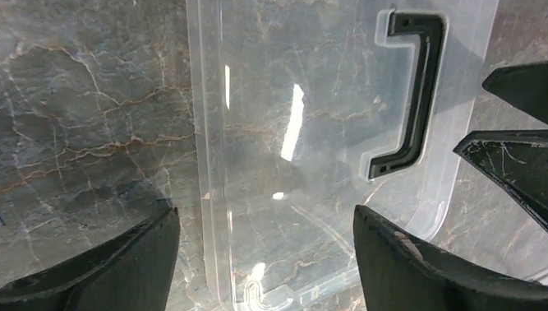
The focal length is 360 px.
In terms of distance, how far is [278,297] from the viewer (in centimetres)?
21.0

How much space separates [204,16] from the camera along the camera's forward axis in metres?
0.133

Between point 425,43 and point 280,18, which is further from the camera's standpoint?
point 425,43

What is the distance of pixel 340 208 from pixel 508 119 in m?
0.190

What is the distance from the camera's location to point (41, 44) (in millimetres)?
108

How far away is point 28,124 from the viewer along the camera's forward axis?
4.44 inches

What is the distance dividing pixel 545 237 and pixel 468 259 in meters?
0.214

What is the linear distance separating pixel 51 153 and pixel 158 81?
0.044 meters

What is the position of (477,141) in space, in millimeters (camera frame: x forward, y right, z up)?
(163, 93, 7)

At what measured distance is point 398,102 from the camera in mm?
212

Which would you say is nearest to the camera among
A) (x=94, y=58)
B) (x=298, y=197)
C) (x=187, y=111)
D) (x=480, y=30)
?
(x=94, y=58)

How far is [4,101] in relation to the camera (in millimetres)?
107

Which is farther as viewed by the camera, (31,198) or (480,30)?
(480,30)

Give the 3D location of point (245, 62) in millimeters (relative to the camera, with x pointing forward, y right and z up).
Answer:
(148, -12, 39)

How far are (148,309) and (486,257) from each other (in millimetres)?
391

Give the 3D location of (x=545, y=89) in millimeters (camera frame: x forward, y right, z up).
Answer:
(207, 157, 38)

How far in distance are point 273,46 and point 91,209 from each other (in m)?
0.098

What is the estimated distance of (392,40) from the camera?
0.192 metres

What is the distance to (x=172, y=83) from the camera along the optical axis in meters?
0.134

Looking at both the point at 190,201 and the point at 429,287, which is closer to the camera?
the point at 429,287

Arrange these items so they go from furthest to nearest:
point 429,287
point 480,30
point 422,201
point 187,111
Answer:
point 422,201 > point 480,30 > point 187,111 > point 429,287

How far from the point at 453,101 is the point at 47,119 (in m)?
0.237

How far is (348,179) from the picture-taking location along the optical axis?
0.210 m
